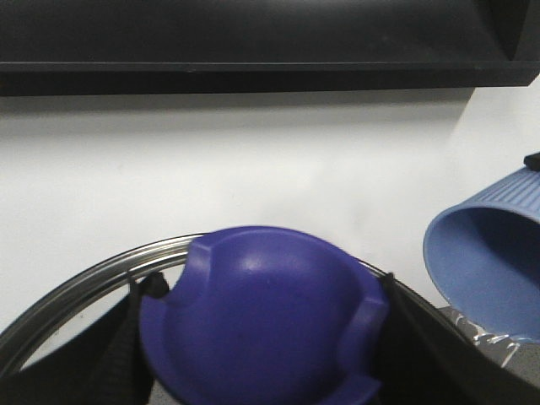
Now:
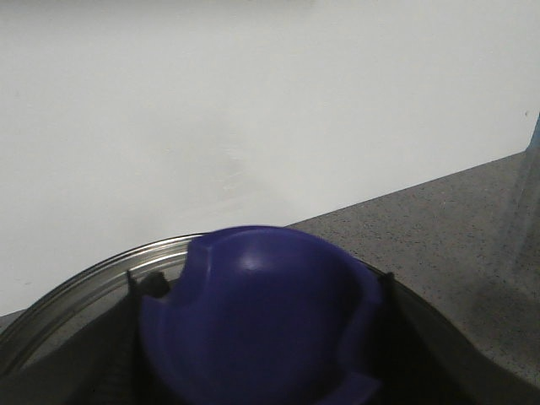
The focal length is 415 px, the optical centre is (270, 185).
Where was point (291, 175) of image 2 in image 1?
[412, 271]
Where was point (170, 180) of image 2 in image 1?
hidden
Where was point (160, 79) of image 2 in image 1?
[325, 190]
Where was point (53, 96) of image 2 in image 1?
[254, 200]
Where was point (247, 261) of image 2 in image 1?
moved
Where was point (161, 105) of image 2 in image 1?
[322, 208]
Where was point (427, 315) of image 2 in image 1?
on the gripper
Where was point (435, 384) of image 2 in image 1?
on the gripper
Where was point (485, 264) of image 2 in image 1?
out of view
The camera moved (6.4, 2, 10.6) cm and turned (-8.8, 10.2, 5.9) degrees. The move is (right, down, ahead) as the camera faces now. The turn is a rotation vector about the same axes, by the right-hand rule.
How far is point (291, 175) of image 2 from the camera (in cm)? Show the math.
Same point in image 1: (412, 271)
Lens distortion: small
With the camera's turn undone = (412, 271) rotated by (8.8, -10.2, -5.9) degrees = (336, 193)
Shift in x = 336 − 291 = 45 px
Pixels from centre = 336 − 270 = 66 px
Depth = (focal length × move right − pixels from centre × move ahead) / shift = (415 × 6.4 − 66 × 10.6) / 45 = (2656 − 699.6) / 45 = 1956.4 / 45 = 43.5 cm
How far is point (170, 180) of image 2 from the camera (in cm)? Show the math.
Same point in image 1: hidden, so can't triangulate
Depth ≈ 37.8 cm
